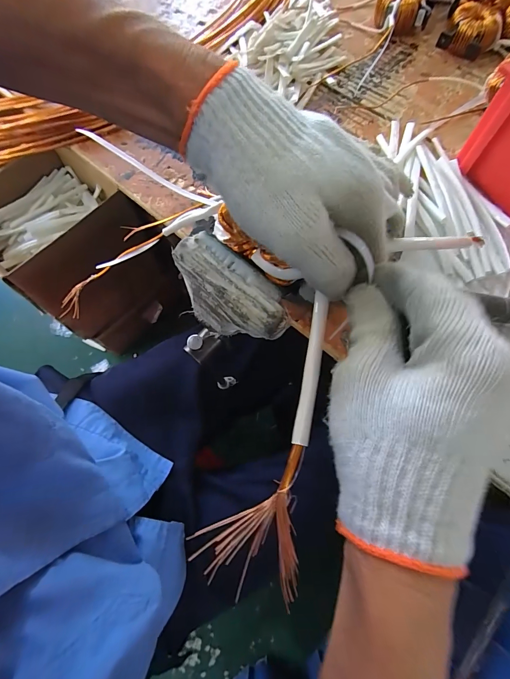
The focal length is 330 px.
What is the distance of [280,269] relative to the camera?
22.1 cm

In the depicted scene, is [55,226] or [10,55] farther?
[55,226]

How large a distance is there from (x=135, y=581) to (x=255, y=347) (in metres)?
0.330

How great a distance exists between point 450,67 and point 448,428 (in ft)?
2.165

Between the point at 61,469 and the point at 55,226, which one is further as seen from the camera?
the point at 55,226

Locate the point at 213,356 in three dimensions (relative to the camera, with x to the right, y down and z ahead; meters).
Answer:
(-0.067, 0.025, 0.527)

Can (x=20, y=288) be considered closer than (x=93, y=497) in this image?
No

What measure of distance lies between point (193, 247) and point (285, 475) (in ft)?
0.582

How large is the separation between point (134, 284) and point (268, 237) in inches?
35.92

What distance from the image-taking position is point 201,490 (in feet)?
1.470

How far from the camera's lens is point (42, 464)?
282 millimetres

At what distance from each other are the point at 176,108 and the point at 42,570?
34.5 cm

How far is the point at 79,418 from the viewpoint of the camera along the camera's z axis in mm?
423

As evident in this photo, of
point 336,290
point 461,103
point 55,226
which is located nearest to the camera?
point 336,290

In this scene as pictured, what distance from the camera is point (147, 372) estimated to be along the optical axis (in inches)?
19.84

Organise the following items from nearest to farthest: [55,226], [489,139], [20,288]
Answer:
[489,139]
[20,288]
[55,226]

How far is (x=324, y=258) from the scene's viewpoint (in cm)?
17.4

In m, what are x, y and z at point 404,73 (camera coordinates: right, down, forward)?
(0.239, -0.429, 0.523)

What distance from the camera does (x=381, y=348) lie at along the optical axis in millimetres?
175

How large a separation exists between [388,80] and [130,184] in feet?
1.428

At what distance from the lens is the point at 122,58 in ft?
0.503

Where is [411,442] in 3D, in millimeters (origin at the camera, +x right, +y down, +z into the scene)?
(64, 42, 139)

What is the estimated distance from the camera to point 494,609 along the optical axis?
507mm
